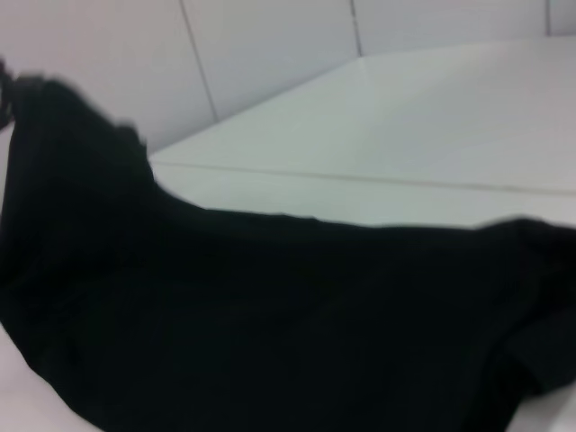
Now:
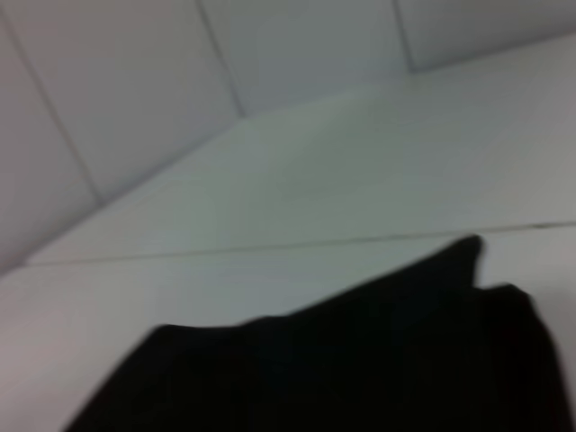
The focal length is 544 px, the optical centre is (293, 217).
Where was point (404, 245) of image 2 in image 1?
[512, 197]
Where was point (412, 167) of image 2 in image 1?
[533, 129]
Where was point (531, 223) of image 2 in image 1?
out of view
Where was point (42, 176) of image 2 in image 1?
[170, 82]
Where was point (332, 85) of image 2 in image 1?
[460, 37]
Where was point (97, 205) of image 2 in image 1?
[212, 118]
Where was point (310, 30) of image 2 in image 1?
out of view
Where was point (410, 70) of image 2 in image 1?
[548, 35]
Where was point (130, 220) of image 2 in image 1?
[243, 136]
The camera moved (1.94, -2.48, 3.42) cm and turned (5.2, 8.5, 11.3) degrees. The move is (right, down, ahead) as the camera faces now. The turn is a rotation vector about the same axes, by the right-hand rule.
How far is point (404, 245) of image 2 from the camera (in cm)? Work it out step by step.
In image 1: (512, 197)
Lens distortion: small
With the camera's turn undone = (512, 197) rotated by (-5.2, -8.5, -11.3) degrees = (420, 213)
Disparity in y = 213 - 245 = -32 px
Pixels from centre = 213 - 217 = -4 px
Depth = (focal length * move down - pixels from centre * move ahead) / disparity = (544 * (-2.48) - (-4) * 3.42) / (-32) = (-1349.12 - (-13.68)) / (-32) = -1335.44 / (-32) = 41.7 cm
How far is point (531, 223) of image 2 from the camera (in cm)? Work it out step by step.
In image 1: out of view, so can't triangulate
Depth by eye ≈ 38.8 cm
